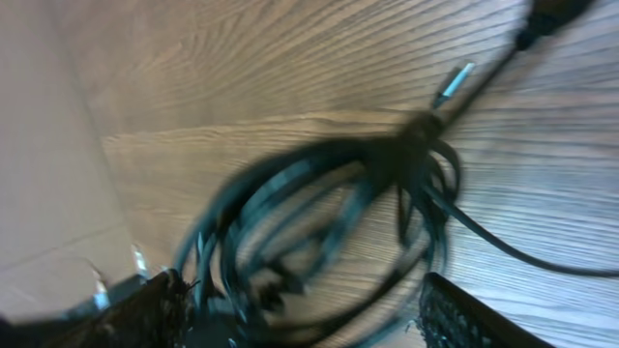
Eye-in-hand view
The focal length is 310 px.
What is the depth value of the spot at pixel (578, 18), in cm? Looking through the camera, the spot at pixel (578, 18) is about 18.5 centimetres away.
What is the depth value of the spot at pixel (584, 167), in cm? Looking through the camera, the spot at pixel (584, 167) is about 20.4 centimetres away.
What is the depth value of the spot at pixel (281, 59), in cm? Looking through the camera, the spot at pixel (281, 59) is about 33.4 centimetres away.
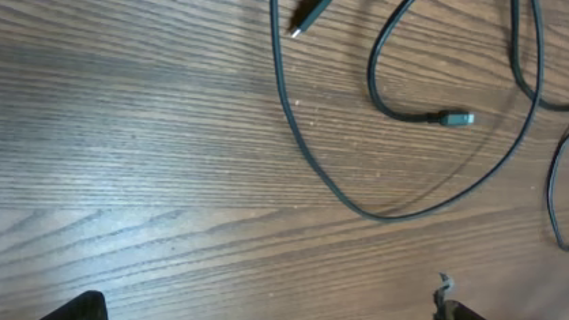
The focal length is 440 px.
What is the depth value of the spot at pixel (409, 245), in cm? Looking through the camera, the spot at pixel (409, 245) is about 39.5 centimetres away.
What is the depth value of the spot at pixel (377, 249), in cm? Looking through the camera, the spot at pixel (377, 249) is about 37.9 centimetres away.
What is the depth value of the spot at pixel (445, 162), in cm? Looking through the camera, the spot at pixel (445, 162) is about 36.1 centimetres away.
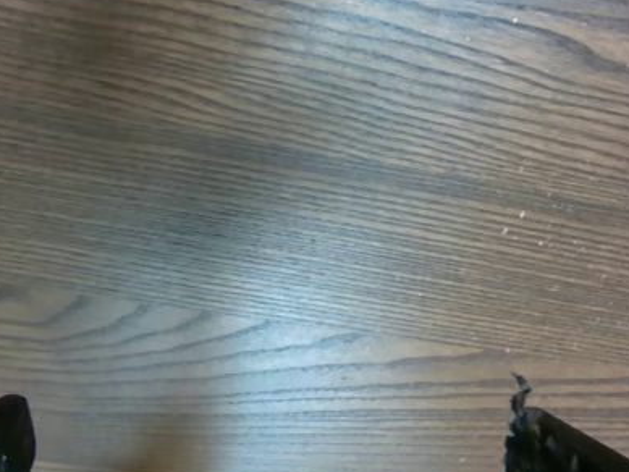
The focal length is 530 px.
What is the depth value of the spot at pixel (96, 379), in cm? Looking through the camera, the spot at pixel (96, 379) is about 27.8 centimetres away.
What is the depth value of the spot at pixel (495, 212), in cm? Looking through the camera, the spot at pixel (495, 212) is about 25.5 centimetres away.
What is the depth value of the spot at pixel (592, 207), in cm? Looking through the camera, the spot at pixel (592, 207) is about 25.8 centimetres away.
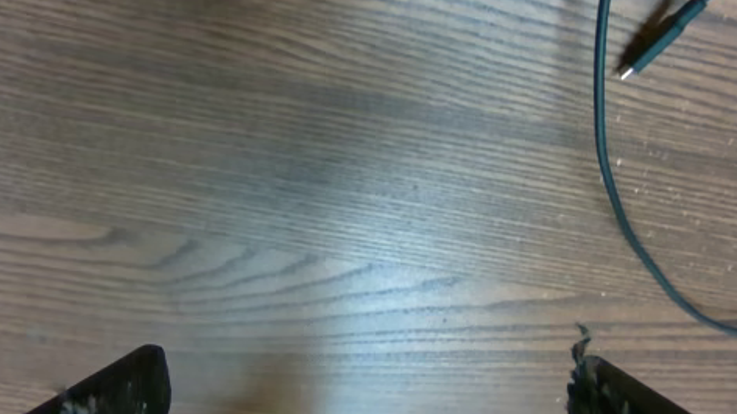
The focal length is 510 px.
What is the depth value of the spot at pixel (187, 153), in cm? Looking through the camera, the spot at pixel (187, 153) is about 24.2 centimetres away.
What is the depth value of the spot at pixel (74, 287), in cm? Looking through the camera, the spot at pixel (74, 287) is about 27.9 centimetres away.
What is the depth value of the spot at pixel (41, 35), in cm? Looking through the camera, the spot at pixel (41, 35) is about 21.8 centimetres away.
